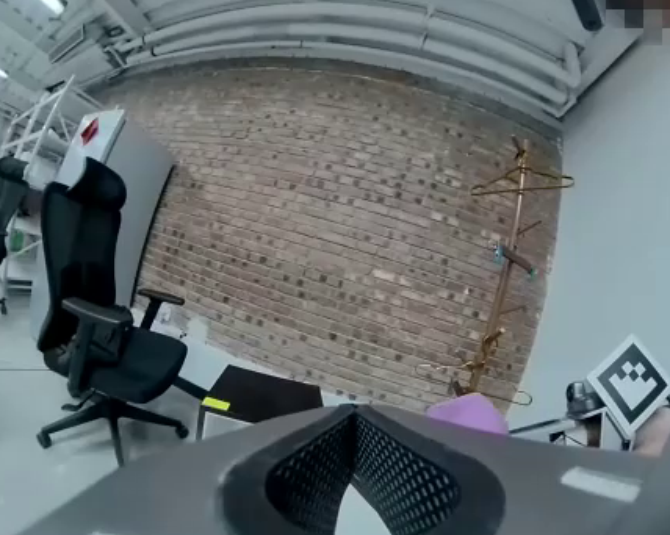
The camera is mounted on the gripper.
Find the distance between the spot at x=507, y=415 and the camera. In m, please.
1.05
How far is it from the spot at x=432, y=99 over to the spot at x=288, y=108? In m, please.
0.95
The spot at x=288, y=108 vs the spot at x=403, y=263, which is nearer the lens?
spot at x=403, y=263
